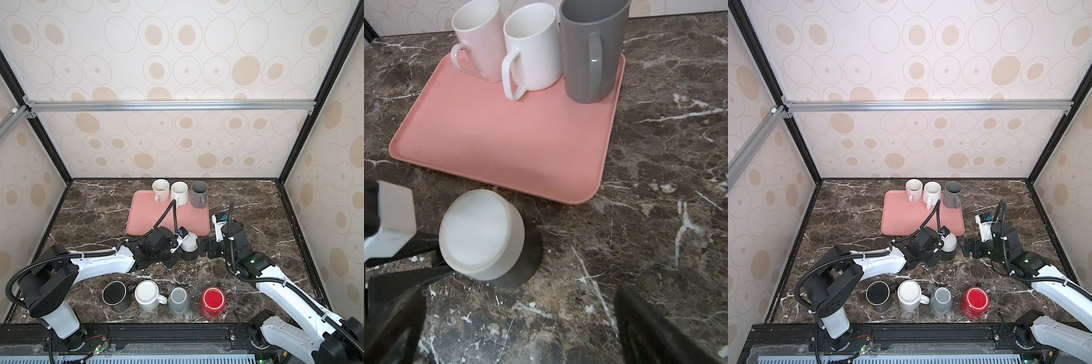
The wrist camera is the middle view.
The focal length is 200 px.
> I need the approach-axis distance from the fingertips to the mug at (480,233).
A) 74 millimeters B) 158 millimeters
A
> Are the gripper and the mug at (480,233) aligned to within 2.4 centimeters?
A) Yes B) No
B
